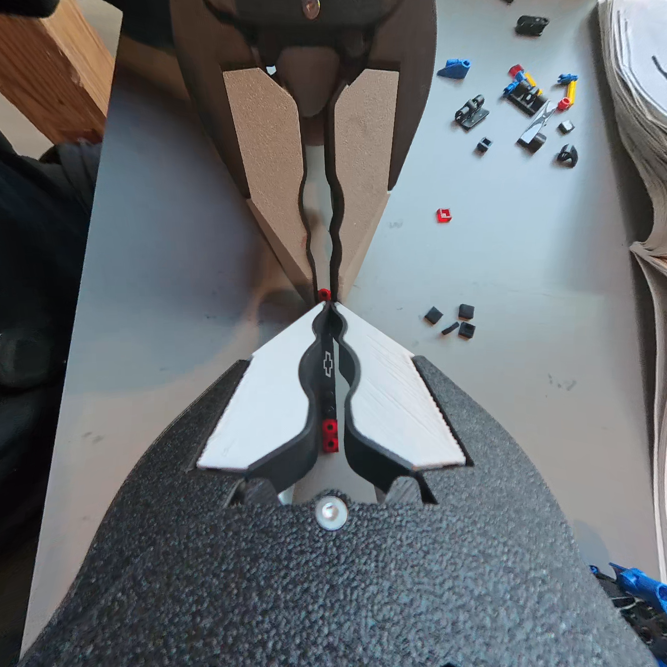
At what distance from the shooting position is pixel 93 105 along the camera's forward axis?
0.648 metres

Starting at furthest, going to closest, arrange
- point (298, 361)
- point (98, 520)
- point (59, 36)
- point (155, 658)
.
point (59, 36)
point (98, 520)
point (298, 361)
point (155, 658)

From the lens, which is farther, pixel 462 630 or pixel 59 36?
pixel 59 36

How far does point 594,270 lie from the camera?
18.7 centimetres

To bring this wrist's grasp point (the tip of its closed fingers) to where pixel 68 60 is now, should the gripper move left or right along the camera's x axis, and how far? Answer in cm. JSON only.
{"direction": "left", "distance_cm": 54.0}

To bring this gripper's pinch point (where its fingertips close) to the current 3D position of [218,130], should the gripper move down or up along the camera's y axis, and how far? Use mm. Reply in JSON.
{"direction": "up", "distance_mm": 63}

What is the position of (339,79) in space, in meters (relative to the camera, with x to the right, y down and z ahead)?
(0.002, -0.109, 0.120)

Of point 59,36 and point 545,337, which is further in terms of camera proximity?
point 59,36

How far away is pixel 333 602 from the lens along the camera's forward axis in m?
0.041

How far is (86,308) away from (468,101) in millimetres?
281

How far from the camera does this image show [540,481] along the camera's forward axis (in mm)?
61

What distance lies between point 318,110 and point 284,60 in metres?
0.024

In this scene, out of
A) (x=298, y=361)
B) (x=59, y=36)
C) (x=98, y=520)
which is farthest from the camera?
(x=59, y=36)

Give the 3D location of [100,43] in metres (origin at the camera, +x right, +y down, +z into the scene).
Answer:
(-0.561, -0.698, 0.675)

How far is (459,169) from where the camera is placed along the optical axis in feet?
0.645

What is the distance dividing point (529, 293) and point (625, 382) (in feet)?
0.253

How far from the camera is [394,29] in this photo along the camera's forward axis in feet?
0.325

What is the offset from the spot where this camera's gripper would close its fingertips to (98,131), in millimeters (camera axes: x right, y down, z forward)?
(-591, -494, 552)

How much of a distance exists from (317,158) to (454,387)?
17.5 cm

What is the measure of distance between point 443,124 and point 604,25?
16.6cm

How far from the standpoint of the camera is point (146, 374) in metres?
0.149

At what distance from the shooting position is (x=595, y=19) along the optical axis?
24.2 cm

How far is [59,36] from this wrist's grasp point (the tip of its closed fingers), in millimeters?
885

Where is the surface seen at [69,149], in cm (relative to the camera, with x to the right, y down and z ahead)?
(-29.1, -20.3, 30.8)

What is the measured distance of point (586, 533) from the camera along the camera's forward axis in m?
0.150

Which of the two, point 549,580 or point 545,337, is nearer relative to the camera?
point 549,580

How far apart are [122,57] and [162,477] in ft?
0.909
